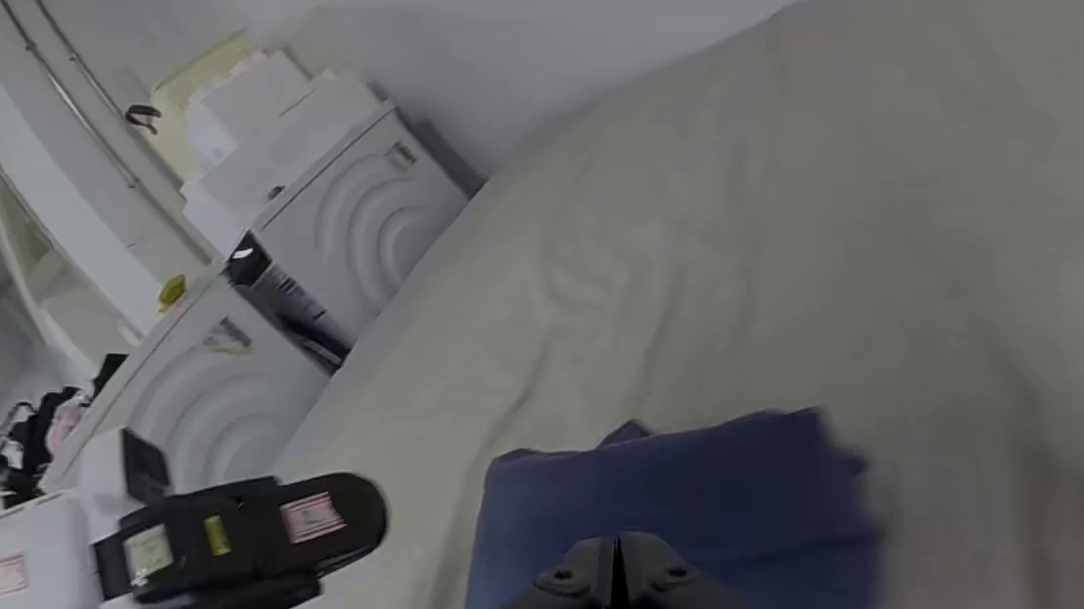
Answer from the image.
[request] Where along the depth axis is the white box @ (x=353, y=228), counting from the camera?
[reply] 116.5 cm.
